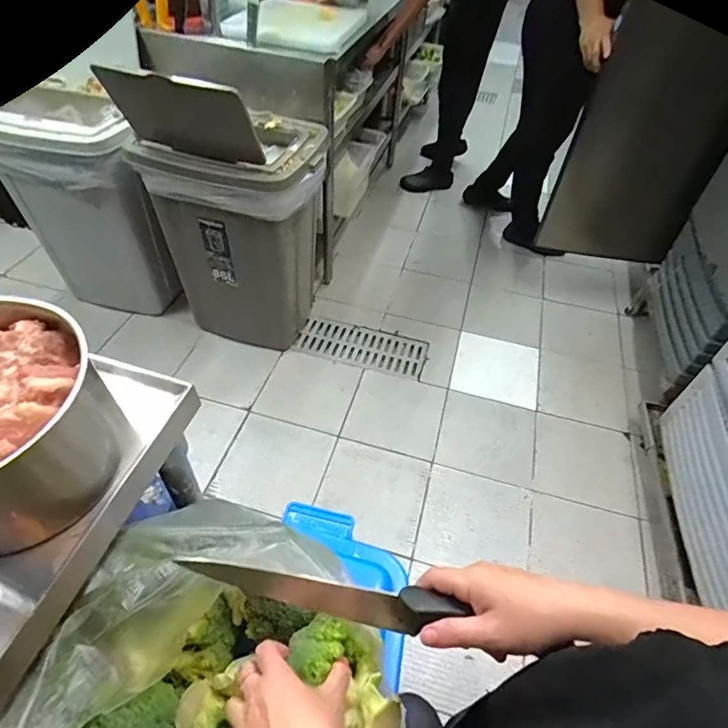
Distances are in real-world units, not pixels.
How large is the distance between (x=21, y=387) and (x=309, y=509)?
50.0 cm

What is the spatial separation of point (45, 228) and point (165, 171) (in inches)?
24.88

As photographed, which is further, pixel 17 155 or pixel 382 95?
pixel 382 95

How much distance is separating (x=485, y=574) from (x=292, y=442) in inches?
44.99

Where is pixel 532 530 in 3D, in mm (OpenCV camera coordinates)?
(468, 461, 1304)

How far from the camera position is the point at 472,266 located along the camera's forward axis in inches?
90.28

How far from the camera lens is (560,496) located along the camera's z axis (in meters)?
1.398

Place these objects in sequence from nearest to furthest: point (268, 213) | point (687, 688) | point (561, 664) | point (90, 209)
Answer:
point (687, 688), point (561, 664), point (268, 213), point (90, 209)

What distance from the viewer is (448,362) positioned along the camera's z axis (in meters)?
1.671

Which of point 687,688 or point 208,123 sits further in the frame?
point 208,123

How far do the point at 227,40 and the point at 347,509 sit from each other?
1375 mm

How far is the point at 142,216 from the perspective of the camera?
1.541 metres

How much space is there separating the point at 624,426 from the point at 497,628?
141.3cm

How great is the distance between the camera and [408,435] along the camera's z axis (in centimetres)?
159.7

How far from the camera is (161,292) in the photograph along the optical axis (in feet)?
5.625

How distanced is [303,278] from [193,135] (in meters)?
0.575

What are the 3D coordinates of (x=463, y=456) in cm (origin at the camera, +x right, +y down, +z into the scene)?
(32.9, 30.8, 155.7)

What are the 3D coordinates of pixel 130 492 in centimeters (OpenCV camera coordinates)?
(-25.2, 13.9, 50.8)

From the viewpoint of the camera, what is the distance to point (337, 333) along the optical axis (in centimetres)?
180.8

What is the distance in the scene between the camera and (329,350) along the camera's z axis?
1.745 m

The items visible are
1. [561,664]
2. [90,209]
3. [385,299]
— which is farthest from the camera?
[385,299]

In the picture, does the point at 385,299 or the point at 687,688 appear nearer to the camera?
the point at 687,688

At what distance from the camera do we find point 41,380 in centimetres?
36.0
